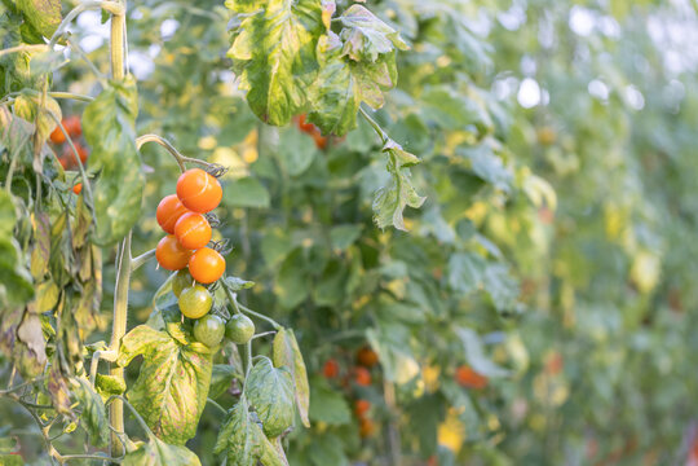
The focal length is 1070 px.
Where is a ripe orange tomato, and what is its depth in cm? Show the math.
Location: (199, 190)
Endpoints: (180, 176), (217, 205)
Span in pixels = sqrt((217 - 180)**2 + (205 - 176)**2) = 47 px
Actual span ~ 3.1 cm
Distance = focal length * actual span / span in pixels = 1070 * 3.1 / 47 = 70.6 cm
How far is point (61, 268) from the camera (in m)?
0.634
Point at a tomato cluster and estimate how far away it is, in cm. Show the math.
Location: (358, 386)
Endpoints: (357, 351), (369, 436)
Span in pixels = sqrt((369 - 357)**2 + (436 - 351)**2) = 86 px
Actual span ~ 10.0 cm
Distance = focal length * actual span / span in pixels = 1070 * 10.0 / 86 = 124.4 cm
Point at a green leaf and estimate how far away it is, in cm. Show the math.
Location: (114, 161)
Endpoints: (113, 82), (115, 241)
Span in pixels = sqrt((115 - 113)**2 + (241 - 82)**2) = 159 px
Actual span ~ 9.2 cm
Distance = focal length * actual span / span in pixels = 1070 * 9.2 / 159 = 61.9 cm
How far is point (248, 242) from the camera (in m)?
1.223
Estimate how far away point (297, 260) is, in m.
1.162
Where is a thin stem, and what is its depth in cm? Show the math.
Location: (118, 338)
Endpoints: (115, 454), (128, 232)
Span in pixels = sqrt((128 - 115)**2 + (454 - 232)**2) = 222 px
Actual span ~ 14.7 cm
Distance = focal length * actual span / span in pixels = 1070 * 14.7 / 222 = 70.9 cm
